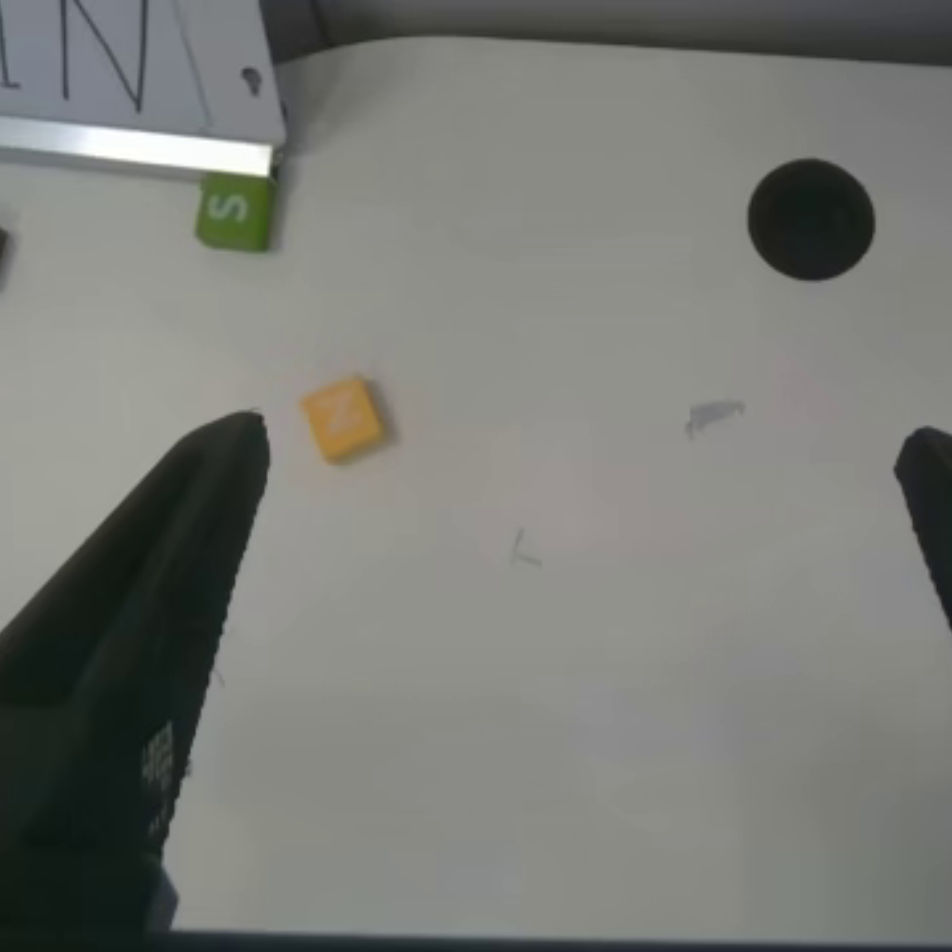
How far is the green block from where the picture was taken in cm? 39 centimetres
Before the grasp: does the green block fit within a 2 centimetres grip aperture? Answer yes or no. no
